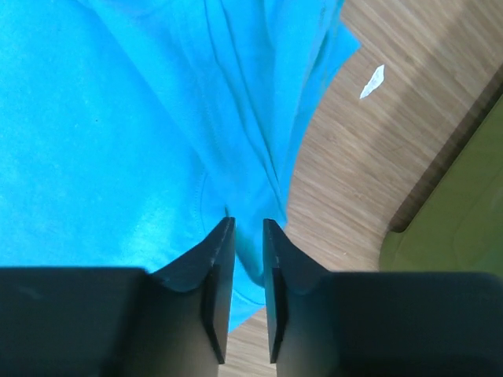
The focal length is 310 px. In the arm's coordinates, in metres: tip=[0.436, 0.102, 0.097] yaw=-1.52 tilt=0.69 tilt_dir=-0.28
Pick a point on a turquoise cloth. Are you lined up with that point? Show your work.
Turquoise cloth: pixel (156, 115)
Where the gripper would land if it went straight down: (223, 192)
Gap right in the image ≈ -0.042 m
Gap up in the image ≈ 0.052 m
Image right, in the arm's axes = (cos(yaw), sin(yaw)) = (cos(-1.52), sin(-1.52)) = (0.051, -0.999)
Image up, in the arm's axes = (-sin(yaw), cos(yaw)) = (0.999, 0.051)
Move = gap right × image right + gap up × image up = -0.042 × (0.051, -0.999) + 0.052 × (0.999, 0.051) = (0.050, 0.045) m
Goal = tip + move = (0.436, 0.102) + (0.050, 0.045) = (0.486, 0.147) m
Distance to move = √(0.050² + 0.045²) = 0.067 m
Lined up (within 0.02 m)? 0.067 ≥ 0.02, so no
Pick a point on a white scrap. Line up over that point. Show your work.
White scrap: pixel (378, 78)
Where the gripper would land if it went straight down: (223, 192)
Gap right in the image ≈ 0.120 m
Gap up in the image ≈ 0.081 m
Image right, in the arm's axes = (cos(yaw), sin(yaw)) = (cos(-1.52), sin(-1.52)) = (0.051, -0.999)
Image up, in the arm's axes = (-sin(yaw), cos(yaw)) = (0.999, 0.051)
Move = gap right × image right + gap up × image up = 0.120 × (0.051, -0.999) + 0.081 × (0.999, 0.051) = (0.087, -0.116) m
Goal = tip + move = (0.436, 0.102) + (0.087, -0.116) = (0.523, -0.014) m
Distance to move = √(0.087² + (-0.116)²) = 0.145 m
Lined up before moving (within 0.02 m)? 0.145 ≥ 0.02, so no
